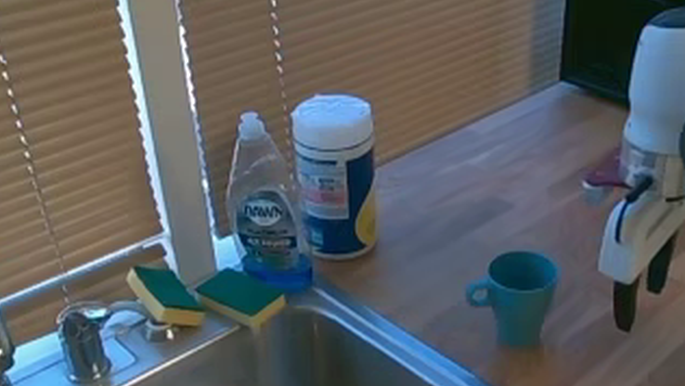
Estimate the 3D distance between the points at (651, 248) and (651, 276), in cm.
13.1
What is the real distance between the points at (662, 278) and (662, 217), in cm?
13.3
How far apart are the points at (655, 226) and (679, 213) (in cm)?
7.0
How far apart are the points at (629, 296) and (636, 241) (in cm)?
9.9
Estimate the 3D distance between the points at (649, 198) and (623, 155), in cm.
5.3
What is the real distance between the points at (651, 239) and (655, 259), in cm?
12.4
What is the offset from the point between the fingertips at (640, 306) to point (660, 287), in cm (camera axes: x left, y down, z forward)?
-2.8, -2.0, 2.0
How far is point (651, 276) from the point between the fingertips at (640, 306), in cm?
4.3
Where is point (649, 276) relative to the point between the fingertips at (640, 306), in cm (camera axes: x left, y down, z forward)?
-1.6, -3.3, 2.3
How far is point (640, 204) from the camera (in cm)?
86.5
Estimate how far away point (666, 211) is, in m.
0.916
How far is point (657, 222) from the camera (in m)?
0.901
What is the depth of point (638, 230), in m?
0.851
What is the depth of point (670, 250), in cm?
99.4
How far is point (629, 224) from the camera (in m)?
0.851
